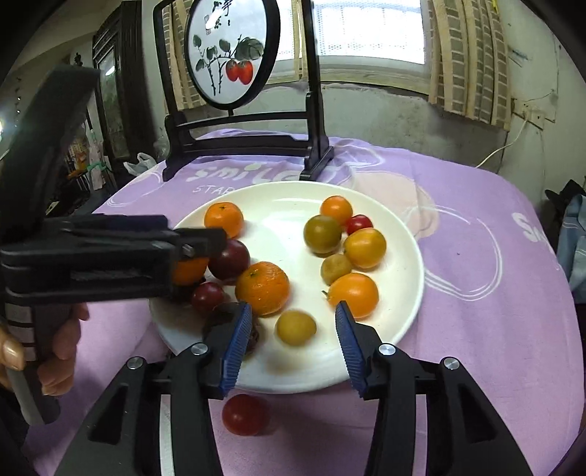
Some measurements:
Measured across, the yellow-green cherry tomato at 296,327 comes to 1in.
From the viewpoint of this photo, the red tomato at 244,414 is 4in away.
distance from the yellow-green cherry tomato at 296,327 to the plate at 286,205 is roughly 7in
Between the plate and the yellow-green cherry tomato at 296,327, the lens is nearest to the yellow-green cherry tomato.
